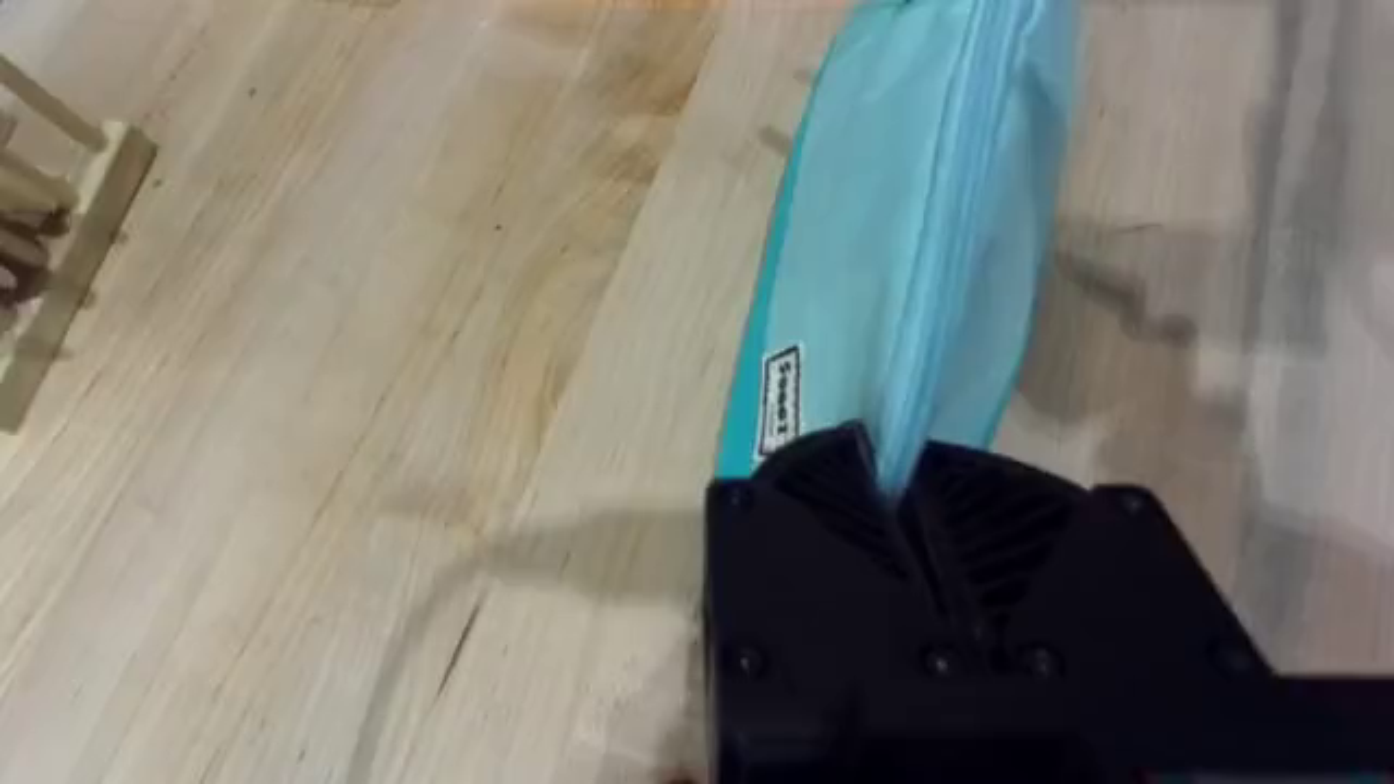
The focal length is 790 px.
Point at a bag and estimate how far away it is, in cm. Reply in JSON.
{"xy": [887, 327], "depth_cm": 19.4}
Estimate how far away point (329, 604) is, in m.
0.26
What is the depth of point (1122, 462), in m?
0.27
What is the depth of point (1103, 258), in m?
0.29
